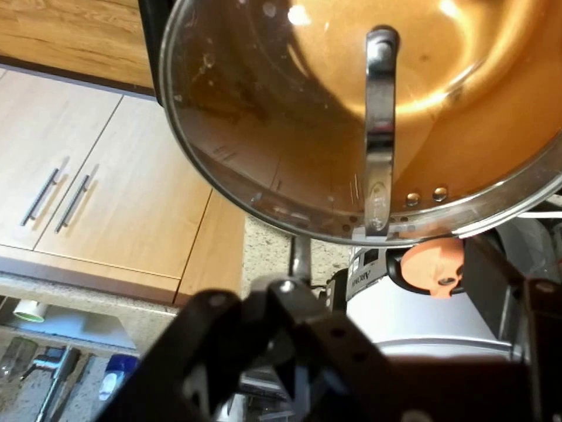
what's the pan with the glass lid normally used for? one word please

cooking

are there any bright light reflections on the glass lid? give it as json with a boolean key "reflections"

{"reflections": true}

What's the range from the camera to the spot at <419, 319> in mm? Digits only.

431

what depth is point <560, 213> at
Give it in mm. Digits only.

436

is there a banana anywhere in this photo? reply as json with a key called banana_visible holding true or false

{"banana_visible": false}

What's the distance to point <65, 274> from the camera position in mm? Digits only.

1154

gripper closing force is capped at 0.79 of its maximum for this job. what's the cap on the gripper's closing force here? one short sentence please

the closing force is capped at 0.79 of the gripper's maximum.

